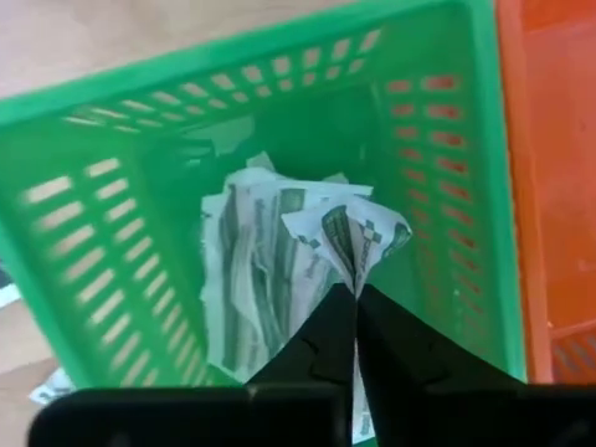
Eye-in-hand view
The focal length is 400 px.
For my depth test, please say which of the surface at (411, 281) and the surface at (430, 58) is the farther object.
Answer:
The surface at (411, 281).
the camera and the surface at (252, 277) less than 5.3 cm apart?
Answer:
No.
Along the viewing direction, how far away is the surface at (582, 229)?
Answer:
Around 15.1 cm.
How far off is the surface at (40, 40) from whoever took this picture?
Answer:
Around 12.6 cm.
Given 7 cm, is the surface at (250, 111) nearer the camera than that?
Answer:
No.
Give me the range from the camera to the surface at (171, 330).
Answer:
Around 14.1 cm.
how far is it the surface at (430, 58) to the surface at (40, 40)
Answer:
Around 11.6 cm.
